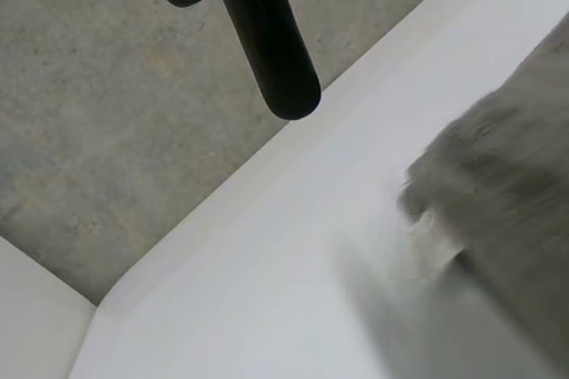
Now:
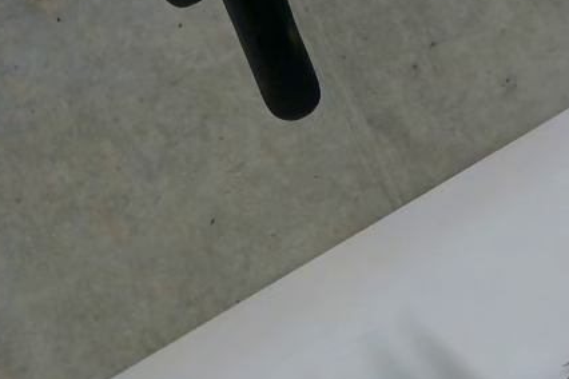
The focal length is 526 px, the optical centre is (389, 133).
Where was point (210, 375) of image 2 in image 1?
[307, 151]
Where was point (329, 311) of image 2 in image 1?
[400, 72]
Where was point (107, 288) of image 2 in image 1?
[182, 118]
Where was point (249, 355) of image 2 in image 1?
[337, 126]
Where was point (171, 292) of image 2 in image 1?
[240, 111]
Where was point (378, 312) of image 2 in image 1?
[451, 51]
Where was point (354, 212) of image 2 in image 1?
[390, 5]
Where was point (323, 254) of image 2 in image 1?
[370, 48]
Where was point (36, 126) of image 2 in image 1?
out of view
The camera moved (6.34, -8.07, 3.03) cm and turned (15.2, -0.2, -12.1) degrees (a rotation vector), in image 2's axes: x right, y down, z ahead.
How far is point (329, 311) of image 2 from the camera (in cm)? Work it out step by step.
Same point in image 1: (400, 72)
Lens distortion: small
With the camera's turn undone = (400, 72) rotated by (-15.2, 0.2, 12.1) degrees = (400, 215)
Disparity in y = 215 − 311 = -96 px
Pixels from centre = 215 − 133 = 82 px
Depth = (focal length × move down − pixels from centre × move ahead) / disparity = (526 × (-8.07) − 82 × 3.03) / (-96) = (-4244.82 − 248.46) / (-96) = -4493.28 / (-96) = 46.8 cm
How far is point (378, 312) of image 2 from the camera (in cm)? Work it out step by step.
Same point in image 1: (451, 51)
Lens distortion: small
With the camera's turn undone = (451, 51) rotated by (-15.2, 0.2, 12.1) degrees = (454, 205)
Disparity in y = 205 − 312 = -107 px
Pixels from centre = 205 − 133 = 72 px
Depth = (focal length × move down − pixels from centre × move ahead) / disparity = (526 × (-8.07) − 72 × 3.03) / (-107) = (-4244.82 − 218.16) / (-107) = -4462.98 / (-107) = 41.7 cm
